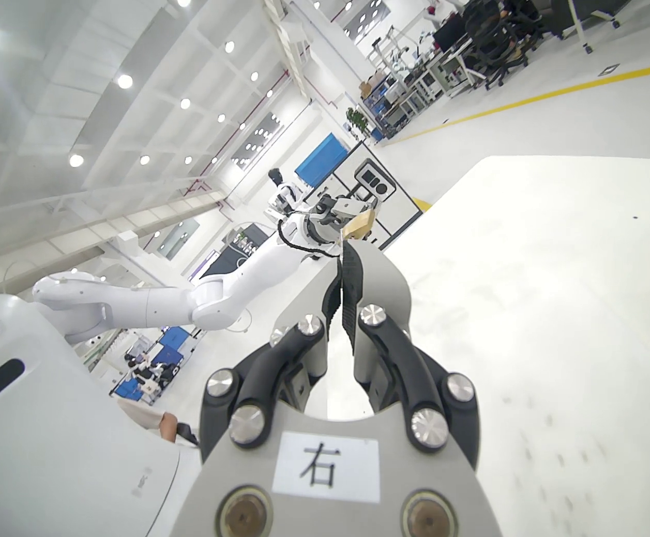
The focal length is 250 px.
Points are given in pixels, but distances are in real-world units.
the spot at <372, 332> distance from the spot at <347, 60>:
619.7 cm
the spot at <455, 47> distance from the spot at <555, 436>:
484.6 cm
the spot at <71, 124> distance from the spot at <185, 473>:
435.0 cm
